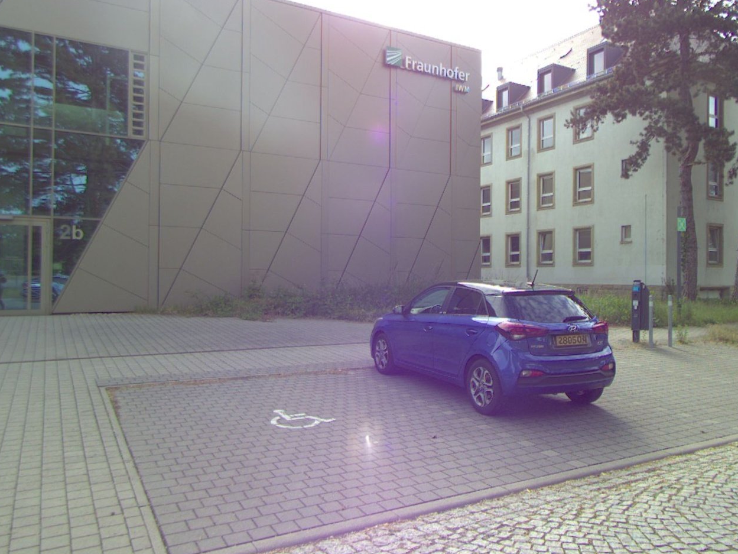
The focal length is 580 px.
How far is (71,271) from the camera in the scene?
53.8 ft

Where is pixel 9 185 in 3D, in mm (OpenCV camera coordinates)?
(-21898, -5383, 36063)

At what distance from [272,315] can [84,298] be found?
5387mm

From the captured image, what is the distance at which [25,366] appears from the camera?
28.4ft

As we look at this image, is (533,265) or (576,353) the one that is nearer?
(576,353)

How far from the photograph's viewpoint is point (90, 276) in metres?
16.6

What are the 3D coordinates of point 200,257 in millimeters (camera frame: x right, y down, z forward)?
(-5170, -581, 18015)

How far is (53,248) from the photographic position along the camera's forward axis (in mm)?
16223

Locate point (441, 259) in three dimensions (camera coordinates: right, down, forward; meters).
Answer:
(2.80, -0.63, 22.37)

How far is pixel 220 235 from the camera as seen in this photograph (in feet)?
60.1

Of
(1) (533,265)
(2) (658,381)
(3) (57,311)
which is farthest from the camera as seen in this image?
(1) (533,265)

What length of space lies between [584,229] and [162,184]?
30.3 m

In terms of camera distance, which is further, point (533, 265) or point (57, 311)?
point (533, 265)

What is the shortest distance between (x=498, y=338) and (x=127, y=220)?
13.7 m

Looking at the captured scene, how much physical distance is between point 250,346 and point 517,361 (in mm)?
5884

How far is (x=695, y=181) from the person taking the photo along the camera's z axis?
30192 mm

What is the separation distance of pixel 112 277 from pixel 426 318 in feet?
40.1

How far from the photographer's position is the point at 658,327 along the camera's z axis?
15307mm

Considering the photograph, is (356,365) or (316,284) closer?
(356,365)

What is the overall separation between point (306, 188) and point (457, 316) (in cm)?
1321

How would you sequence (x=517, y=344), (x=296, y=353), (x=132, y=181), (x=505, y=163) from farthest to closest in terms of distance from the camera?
(x=505, y=163) → (x=132, y=181) → (x=296, y=353) → (x=517, y=344)

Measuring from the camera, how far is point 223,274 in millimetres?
18366

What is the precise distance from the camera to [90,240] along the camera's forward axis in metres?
16.6
